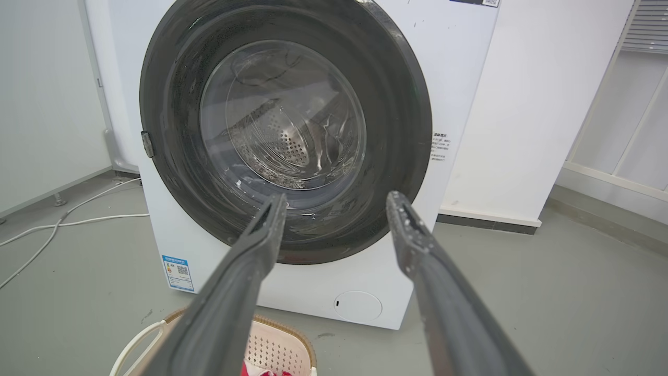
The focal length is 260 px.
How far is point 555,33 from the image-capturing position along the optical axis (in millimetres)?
792

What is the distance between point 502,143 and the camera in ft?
3.166

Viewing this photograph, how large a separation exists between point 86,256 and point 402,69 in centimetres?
109.1

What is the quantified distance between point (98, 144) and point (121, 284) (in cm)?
79.9

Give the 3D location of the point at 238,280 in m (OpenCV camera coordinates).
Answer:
(-0.027, 0.028, 0.074)

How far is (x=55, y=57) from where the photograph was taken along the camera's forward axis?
910 mm

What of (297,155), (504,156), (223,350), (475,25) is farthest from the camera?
(504,156)

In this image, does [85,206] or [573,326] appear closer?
[573,326]

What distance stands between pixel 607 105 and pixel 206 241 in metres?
1.574

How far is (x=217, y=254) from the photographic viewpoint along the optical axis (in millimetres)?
599

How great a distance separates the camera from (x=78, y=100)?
1029mm

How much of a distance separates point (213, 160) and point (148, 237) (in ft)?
2.156

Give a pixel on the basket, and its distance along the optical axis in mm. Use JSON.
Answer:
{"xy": [276, 347], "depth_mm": 504}

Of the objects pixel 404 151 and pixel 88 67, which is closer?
pixel 404 151

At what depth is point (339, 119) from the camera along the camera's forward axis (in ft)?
1.502

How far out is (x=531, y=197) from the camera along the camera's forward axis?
3.429 ft

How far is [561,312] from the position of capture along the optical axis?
753mm

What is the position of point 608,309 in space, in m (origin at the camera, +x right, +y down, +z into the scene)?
(0.893, 0.404, 0.767)
